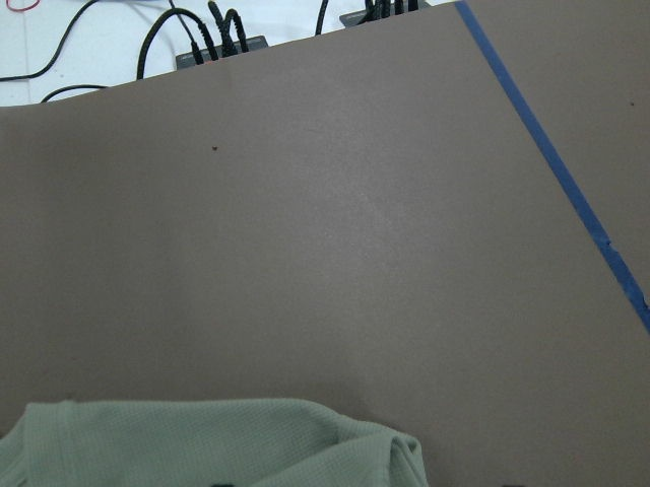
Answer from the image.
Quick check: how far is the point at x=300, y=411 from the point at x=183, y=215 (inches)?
5.7

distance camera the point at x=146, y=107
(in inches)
13.4

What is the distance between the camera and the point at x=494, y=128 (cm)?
32.6

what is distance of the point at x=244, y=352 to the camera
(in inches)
10.4

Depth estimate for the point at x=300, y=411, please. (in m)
0.245

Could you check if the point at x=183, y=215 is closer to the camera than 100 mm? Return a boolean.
False

